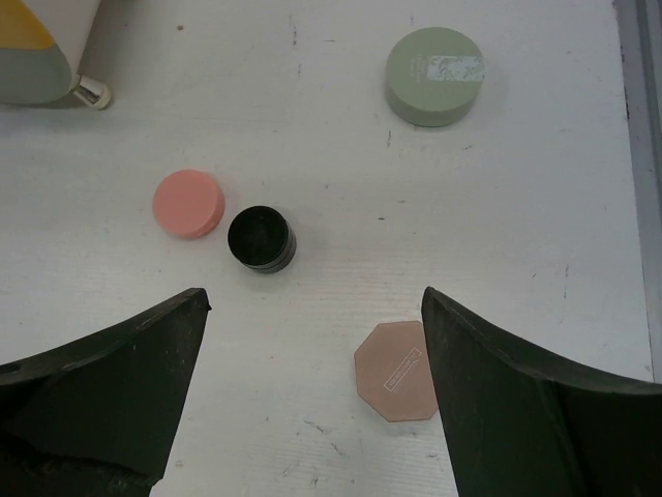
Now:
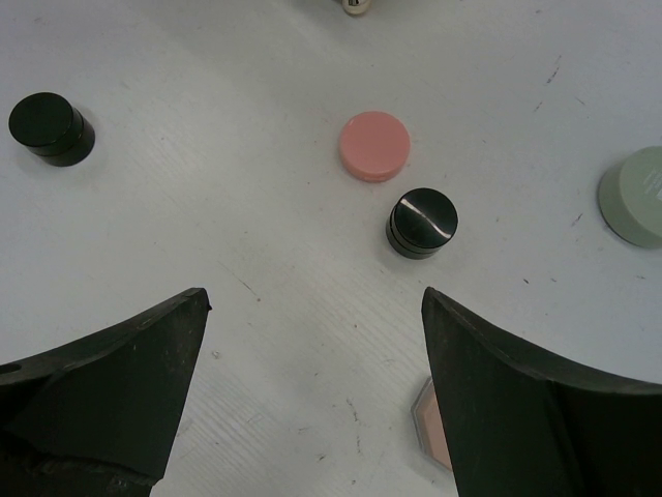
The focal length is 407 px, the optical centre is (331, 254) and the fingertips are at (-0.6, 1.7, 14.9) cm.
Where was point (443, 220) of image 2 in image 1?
[273, 225]
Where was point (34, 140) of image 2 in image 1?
out of view
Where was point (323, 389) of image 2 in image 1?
[280, 427]
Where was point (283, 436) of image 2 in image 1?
[275, 487]
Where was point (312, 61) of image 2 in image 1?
[97, 169]
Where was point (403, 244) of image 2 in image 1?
[261, 267]
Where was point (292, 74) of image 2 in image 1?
[88, 192]
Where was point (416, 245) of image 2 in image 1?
[269, 261]
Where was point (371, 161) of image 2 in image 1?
[193, 217]
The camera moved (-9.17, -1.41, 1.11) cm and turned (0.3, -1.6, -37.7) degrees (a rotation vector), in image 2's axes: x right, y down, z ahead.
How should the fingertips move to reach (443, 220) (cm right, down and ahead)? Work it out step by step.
Match in image 1: (273, 225)
Lens distortion: small
Corrected for the turn = (273, 225) rotated by (-0.3, 1.6, 37.7) degrees = (313, 201)
Disparity in x = 313 - 443 = -130 px
Pixels from centre = 313 - 331 = -18 px
Depth = (focal length · move right - pixels from centre · move ahead) / disparity = (407 · (-9.17) - (-18) · 1.11) / (-130) = (-3732.19 - (-19.98)) / (-130) = -3712.21 / (-130) = 28.6 cm
Right of the camera = (x - centre x) · depth / focal length = (443 - 331) · 28.6 / 407 = 7.9 cm
Down from the camera = (y - centre y) · depth / focal length = (220 - 254) · 28.6 / 407 = -2.4 cm
Offset = (right, down, depth) - fingertips = (7.9, -2.4, 28.6) - (-0.6, 1.7, 14.9) = (8.5, -4.1, 13.7) cm
Would closing now pinch that exact spot? no
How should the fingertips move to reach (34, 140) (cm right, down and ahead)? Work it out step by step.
Match in image 1: out of view, so can't triangulate
Depth by eye ≈ 28.5 cm
Right of the camera ≈ -21.1 cm
Down from the camera ≈ -8.1 cm
Offset = (right, down, depth) - fingertips = (-21.1, -8.1, 28.5) - (-0.6, 1.7, 14.9) = (-20.5, -9.8, 13.6) cm
Would closing now pinch that exact spot? no
